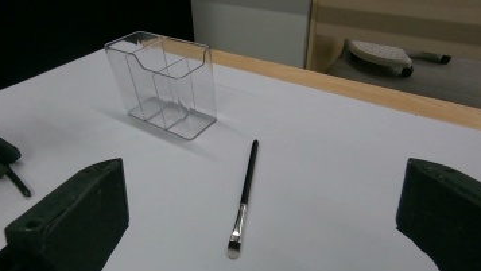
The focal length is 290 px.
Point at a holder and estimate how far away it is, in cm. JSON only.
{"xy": [156, 81], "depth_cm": 33.4}
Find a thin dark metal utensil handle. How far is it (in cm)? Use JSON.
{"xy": [253, 144], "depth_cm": 34.6}
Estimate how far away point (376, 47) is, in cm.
179.8
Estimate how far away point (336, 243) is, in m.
0.249
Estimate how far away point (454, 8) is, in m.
1.106
